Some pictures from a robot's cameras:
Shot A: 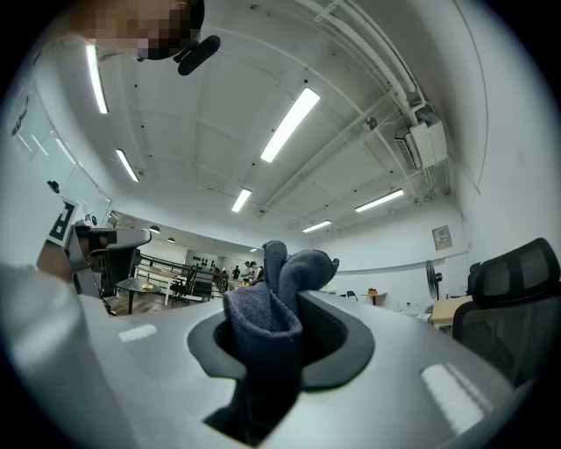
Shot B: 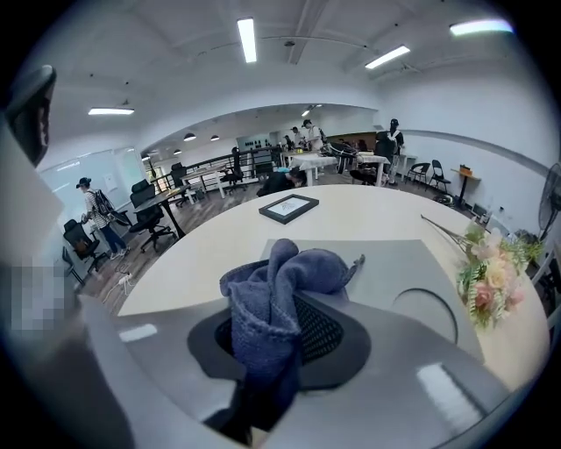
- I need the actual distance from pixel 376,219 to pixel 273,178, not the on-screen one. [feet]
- around 5.4ft
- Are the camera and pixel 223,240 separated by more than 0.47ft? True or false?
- true
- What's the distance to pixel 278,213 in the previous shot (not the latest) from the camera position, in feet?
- around 16.1ft
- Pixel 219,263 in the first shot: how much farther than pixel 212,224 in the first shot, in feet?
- around 5.1ft
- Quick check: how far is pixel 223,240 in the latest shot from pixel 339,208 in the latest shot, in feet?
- around 1.1ft
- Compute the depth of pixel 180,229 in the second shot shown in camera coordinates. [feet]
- around 5.1ft
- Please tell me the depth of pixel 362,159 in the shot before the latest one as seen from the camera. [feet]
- around 7.7ft
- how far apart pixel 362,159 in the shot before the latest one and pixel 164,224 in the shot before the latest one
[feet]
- around 18.4ft
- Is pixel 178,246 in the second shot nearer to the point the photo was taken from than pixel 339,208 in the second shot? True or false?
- true
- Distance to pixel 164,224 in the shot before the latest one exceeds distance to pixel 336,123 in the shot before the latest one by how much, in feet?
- around 4.9ft
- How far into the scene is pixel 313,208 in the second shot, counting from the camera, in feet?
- around 1.3ft
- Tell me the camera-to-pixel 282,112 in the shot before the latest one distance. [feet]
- around 6.1ft
